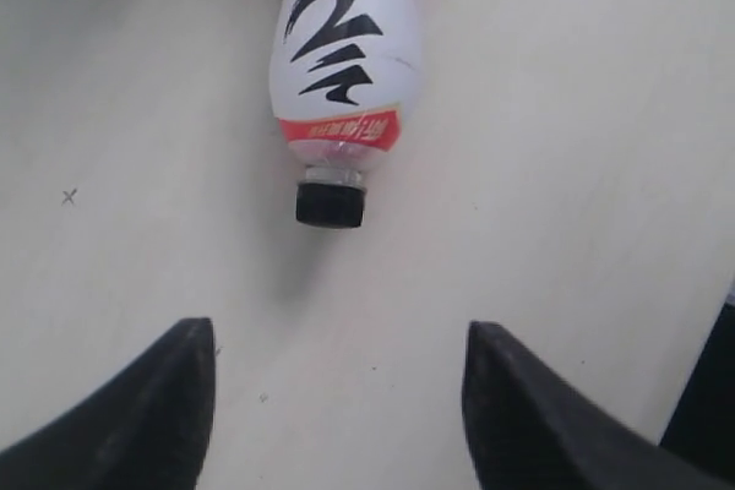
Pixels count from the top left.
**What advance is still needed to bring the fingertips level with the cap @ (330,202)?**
139 mm

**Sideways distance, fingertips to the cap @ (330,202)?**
left 6 mm

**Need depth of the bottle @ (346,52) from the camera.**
239 mm

